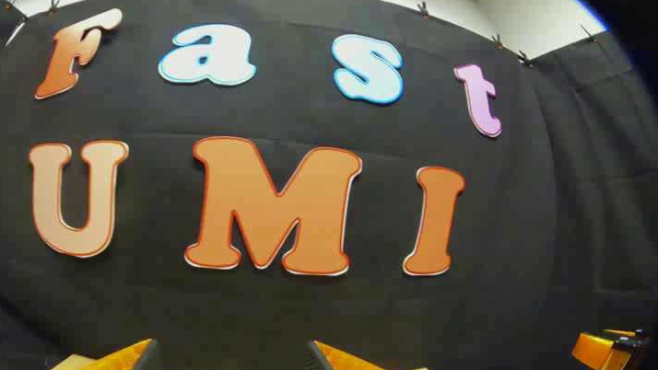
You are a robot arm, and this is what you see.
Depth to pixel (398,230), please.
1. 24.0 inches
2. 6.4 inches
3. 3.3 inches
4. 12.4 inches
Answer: 1. 24.0 inches
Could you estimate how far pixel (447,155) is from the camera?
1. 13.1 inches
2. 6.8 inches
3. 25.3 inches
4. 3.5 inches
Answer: 3. 25.3 inches
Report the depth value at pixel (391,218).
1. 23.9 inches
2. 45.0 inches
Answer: 1. 23.9 inches
